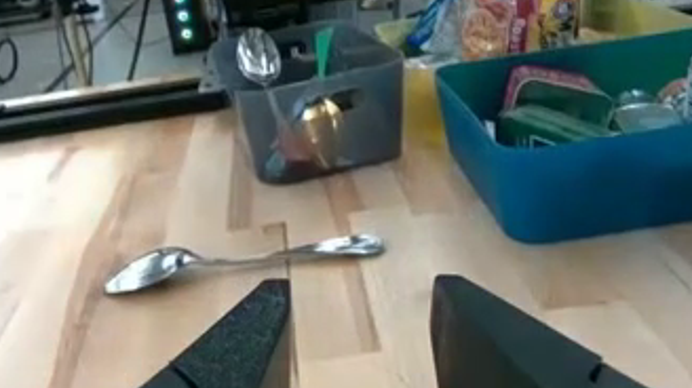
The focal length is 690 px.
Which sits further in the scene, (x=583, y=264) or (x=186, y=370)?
(x=583, y=264)

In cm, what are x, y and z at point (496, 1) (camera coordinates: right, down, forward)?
(12.3, -16.0, 57.3)

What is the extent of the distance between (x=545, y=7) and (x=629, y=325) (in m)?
0.309

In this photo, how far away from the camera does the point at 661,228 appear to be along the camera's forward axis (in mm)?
426

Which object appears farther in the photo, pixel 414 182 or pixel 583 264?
pixel 414 182

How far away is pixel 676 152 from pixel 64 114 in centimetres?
60.6

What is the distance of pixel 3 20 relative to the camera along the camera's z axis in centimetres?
491.0

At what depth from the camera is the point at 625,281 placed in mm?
384

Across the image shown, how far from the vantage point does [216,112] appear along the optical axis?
73.4cm

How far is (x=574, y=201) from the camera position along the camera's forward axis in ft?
1.339

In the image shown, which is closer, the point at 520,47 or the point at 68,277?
the point at 68,277

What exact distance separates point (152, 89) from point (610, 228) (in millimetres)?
538

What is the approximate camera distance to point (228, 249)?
46.3 centimetres

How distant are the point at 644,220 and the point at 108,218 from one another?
0.381 m

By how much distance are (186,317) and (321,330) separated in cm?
8.3

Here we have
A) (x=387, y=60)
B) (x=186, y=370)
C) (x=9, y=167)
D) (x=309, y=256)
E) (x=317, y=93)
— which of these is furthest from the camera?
(x=9, y=167)

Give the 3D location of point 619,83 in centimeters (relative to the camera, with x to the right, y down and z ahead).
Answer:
(21.6, -8.8, 55.8)

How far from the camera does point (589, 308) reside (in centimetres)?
36.5

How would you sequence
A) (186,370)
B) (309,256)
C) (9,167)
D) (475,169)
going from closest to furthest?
(186,370)
(309,256)
(475,169)
(9,167)

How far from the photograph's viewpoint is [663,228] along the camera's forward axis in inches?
16.77

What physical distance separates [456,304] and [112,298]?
1.212 ft

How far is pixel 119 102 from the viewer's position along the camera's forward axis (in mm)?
761

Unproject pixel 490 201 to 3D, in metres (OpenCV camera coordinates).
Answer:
(0.093, 0.005, 0.454)
